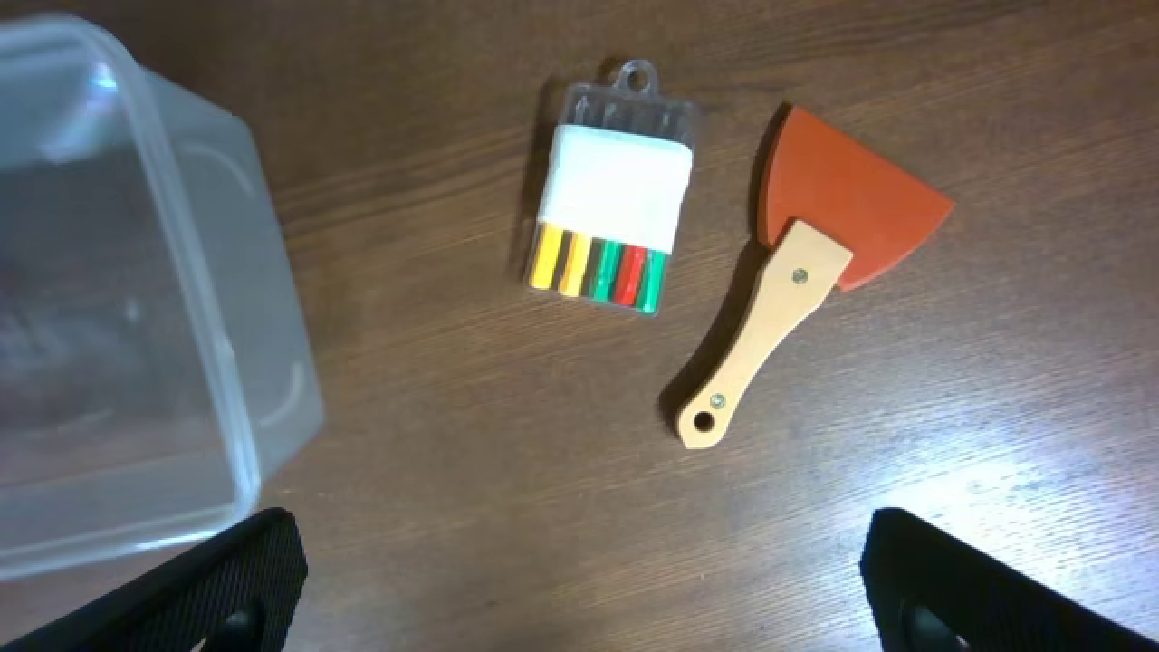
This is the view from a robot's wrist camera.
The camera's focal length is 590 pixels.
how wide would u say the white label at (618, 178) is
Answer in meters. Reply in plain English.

In reality, the white label at (618, 178) is 0.068 m wide.

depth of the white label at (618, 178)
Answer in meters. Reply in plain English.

Measured from the camera, the white label at (618, 178) is 0.298 m away.

